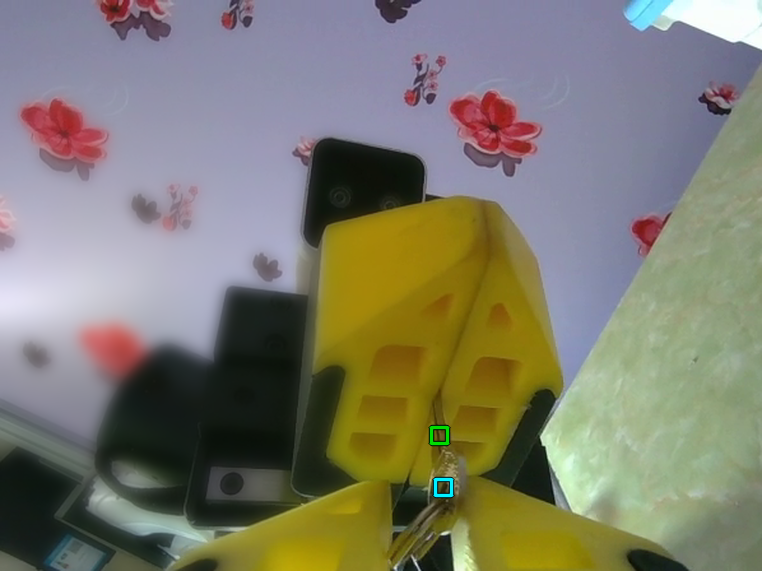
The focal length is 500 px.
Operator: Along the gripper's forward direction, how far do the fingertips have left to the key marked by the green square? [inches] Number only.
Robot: 0.3
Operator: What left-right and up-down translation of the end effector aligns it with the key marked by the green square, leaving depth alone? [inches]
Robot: right 0.2; up 0.3
